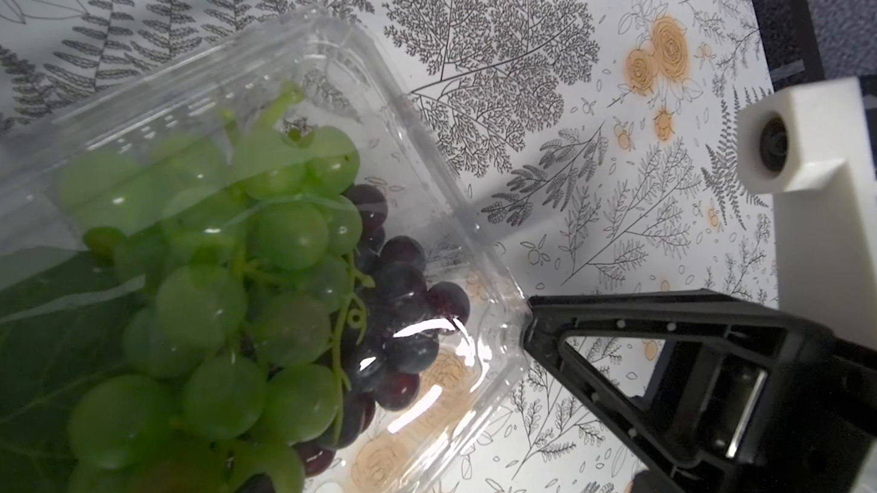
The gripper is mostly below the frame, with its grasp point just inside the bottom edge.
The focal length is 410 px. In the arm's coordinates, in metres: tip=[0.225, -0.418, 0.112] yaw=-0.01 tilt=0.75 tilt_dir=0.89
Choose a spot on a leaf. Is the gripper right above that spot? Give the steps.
Leaf: at (46, 3)
Where the gripper would land: (339, 402)
Error right in the image ≈ -0.101 m
Error up in the image ≈ 0.134 m
Image right, in the arm's axes = (cos(yaw), sin(yaw)) = (cos(-0.01), sin(-0.01)) = (1.000, -0.010)
Image up, in the arm's axes = (-sin(yaw), cos(yaw)) = (0.010, 1.000)
Move = error right × image right + error up × image up = -0.101 × (1.000, -0.010) + 0.134 × (0.010, 1.000) = (-0.100, 0.135) m
Goal = tip + move = (0.225, -0.418) + (-0.100, 0.135) = (0.125, -0.283) m
Length of the move = √((-0.100)² + 0.135²) = 0.168 m
Lined up (within 0.02 m)? 0.168 ≥ 0.02, so no
